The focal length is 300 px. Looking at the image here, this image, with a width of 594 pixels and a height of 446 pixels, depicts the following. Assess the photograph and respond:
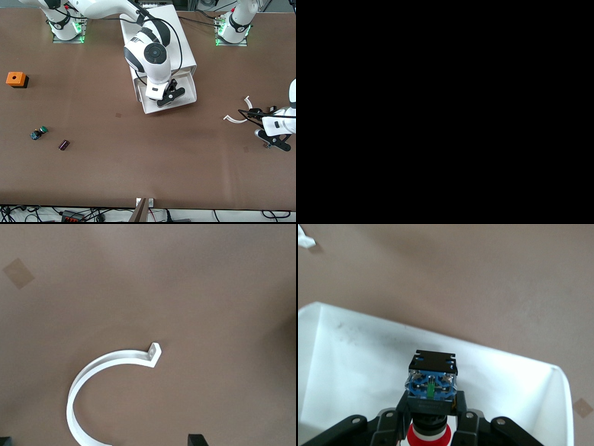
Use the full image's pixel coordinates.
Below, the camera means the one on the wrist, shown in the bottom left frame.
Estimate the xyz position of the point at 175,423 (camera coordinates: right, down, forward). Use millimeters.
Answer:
(39, 132, 449)

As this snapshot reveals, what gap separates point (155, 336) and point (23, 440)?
23.7 centimetres

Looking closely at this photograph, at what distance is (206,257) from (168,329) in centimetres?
10.2

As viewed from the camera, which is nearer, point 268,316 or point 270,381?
point 268,316

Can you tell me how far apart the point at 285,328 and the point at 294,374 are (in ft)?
0.265

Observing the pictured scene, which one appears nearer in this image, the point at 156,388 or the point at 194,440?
the point at 194,440

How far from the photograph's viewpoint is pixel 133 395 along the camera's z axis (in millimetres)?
417

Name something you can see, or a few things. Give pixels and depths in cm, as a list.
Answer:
- white curved plastic clip (73, 406): 40.2 cm

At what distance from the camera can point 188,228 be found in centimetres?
35.6

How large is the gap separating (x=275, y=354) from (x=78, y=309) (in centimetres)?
28.9

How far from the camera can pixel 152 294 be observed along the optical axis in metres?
0.374

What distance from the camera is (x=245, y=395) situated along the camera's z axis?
459 millimetres

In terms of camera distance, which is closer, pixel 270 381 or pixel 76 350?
pixel 76 350

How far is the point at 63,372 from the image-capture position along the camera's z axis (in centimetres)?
38.3

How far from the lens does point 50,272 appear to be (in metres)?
0.337

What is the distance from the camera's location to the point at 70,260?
33.7 centimetres

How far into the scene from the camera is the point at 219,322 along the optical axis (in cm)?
40.8

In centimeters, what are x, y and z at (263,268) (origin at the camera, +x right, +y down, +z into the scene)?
(14.9, -8.7, 39.5)
